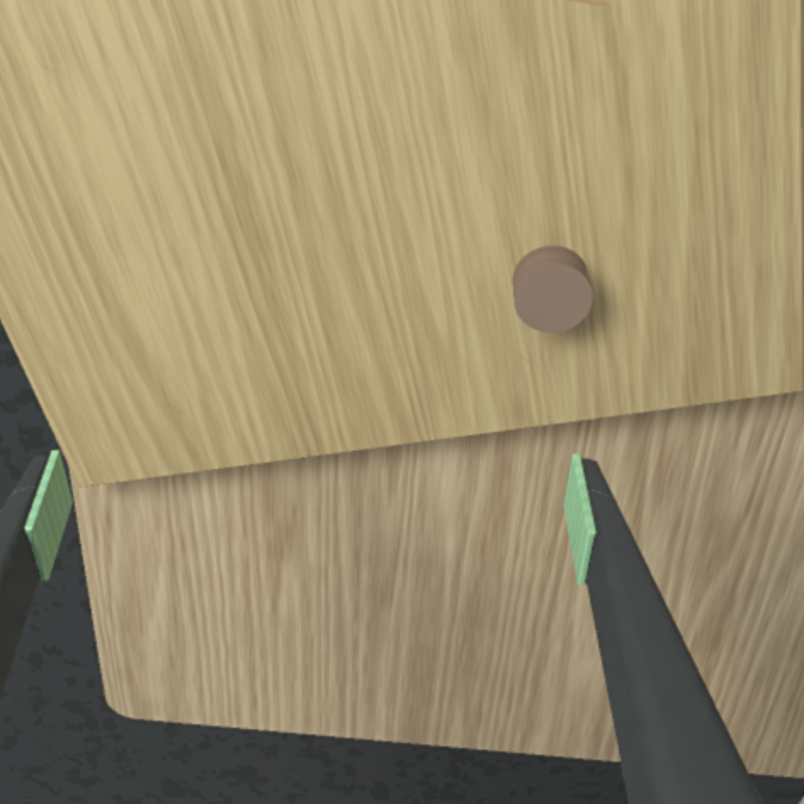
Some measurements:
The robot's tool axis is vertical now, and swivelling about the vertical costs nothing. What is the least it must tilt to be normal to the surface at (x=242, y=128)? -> 0°
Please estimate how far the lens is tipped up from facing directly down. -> 34°
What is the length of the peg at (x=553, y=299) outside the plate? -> 8mm
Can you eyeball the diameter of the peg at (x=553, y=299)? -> 15mm
